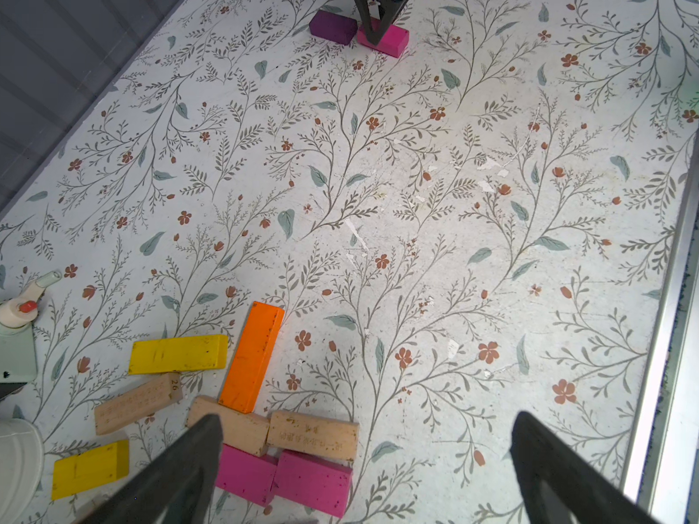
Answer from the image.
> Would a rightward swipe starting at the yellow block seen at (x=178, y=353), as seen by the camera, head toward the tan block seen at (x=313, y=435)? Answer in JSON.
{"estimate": "yes"}
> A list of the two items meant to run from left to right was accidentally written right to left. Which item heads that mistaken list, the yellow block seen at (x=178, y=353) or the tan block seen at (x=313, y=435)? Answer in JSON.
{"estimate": "the tan block"}
